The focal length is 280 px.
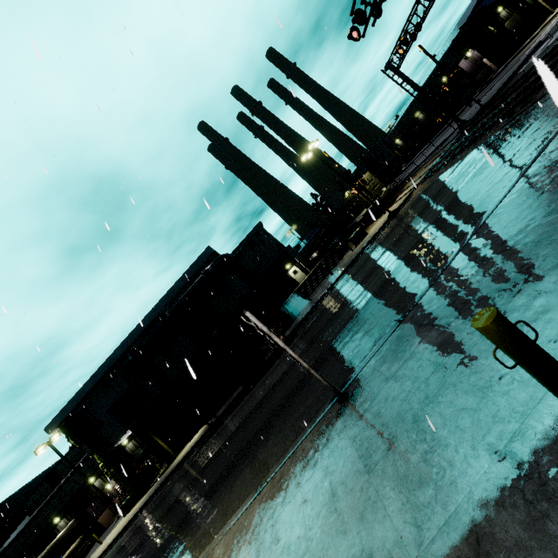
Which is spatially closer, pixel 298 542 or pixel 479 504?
pixel 479 504

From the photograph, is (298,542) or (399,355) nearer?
(298,542)

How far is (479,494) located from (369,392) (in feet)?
9.45

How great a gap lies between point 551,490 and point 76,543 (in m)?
49.4

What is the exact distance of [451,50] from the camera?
42.6 meters

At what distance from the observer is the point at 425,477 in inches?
121

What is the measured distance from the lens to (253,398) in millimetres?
16672

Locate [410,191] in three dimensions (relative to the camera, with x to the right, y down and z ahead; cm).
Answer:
(1107, -740, 2355)

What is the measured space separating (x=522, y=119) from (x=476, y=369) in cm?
1327

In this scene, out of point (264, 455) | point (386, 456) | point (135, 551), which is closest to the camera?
point (386, 456)

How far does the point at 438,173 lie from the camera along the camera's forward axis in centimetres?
1902

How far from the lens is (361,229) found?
88.6 ft

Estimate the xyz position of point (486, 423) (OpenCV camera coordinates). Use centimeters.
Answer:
(218, 151, 293)

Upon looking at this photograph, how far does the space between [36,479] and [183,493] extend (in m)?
62.6

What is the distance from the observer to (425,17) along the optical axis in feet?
66.8

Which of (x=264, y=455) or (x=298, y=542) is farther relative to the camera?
(x=264, y=455)

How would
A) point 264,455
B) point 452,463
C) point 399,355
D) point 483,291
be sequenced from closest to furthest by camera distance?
point 452,463, point 483,291, point 399,355, point 264,455

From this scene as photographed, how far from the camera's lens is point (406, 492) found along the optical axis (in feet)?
10.3

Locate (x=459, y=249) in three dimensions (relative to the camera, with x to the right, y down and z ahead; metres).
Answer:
(4.27, -0.69, 6.62)

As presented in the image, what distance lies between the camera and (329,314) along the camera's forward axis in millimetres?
15828

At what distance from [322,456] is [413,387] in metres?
2.18

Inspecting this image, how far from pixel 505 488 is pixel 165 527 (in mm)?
14794

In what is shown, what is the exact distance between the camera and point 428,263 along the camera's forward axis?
852 cm
